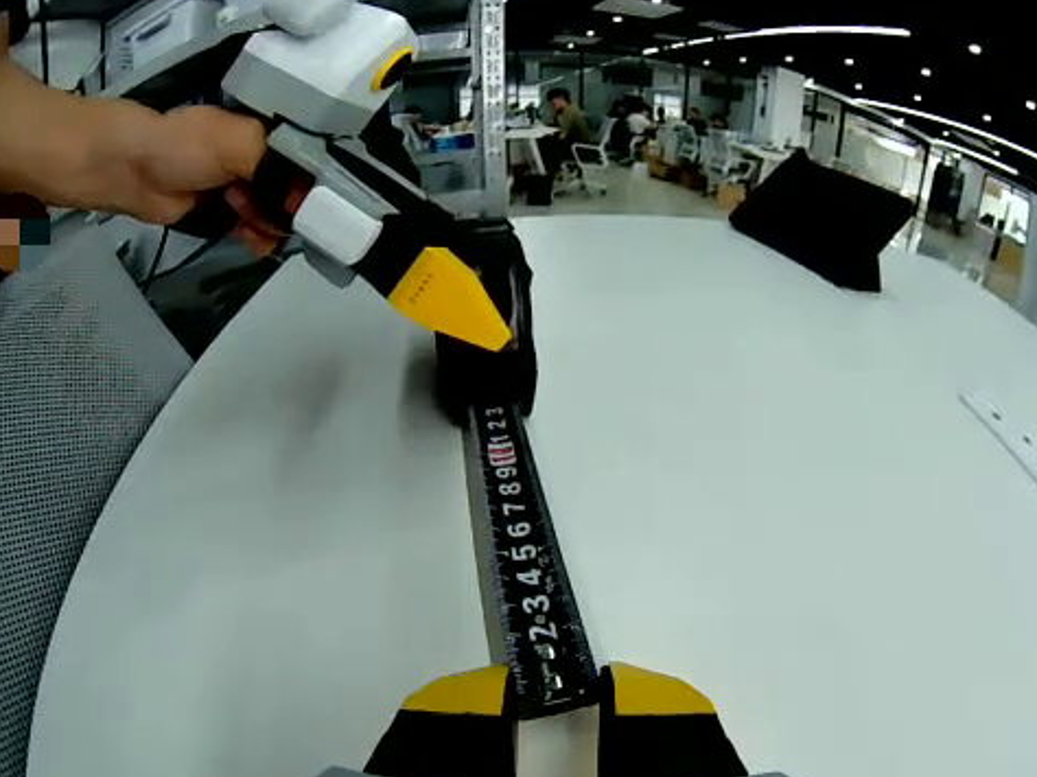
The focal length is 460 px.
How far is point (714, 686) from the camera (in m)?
0.121
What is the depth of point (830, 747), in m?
0.100
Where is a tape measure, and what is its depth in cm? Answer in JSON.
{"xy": [526, 578], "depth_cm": 13.6}
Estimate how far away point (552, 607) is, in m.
0.127
